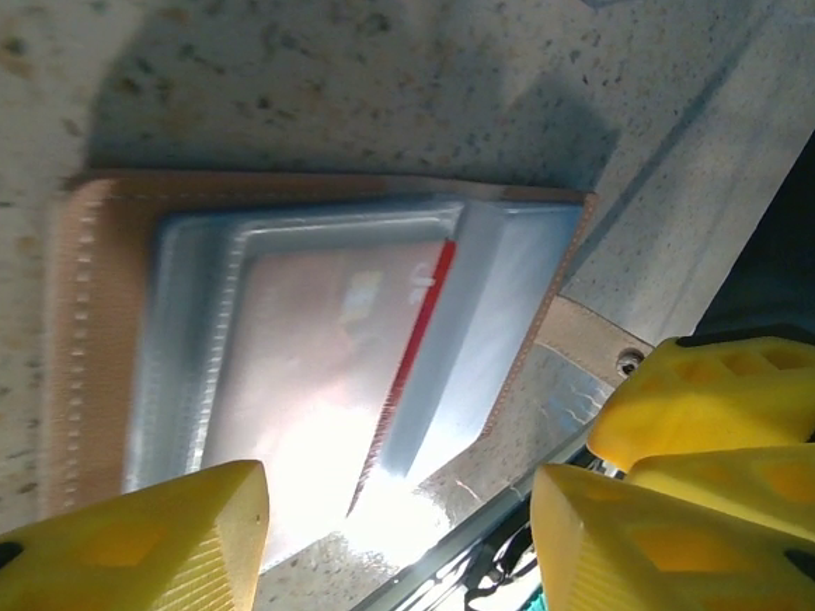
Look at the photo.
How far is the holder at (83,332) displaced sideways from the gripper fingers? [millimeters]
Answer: 46 millimeters left
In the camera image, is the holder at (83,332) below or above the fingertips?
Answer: above
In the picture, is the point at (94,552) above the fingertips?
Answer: no
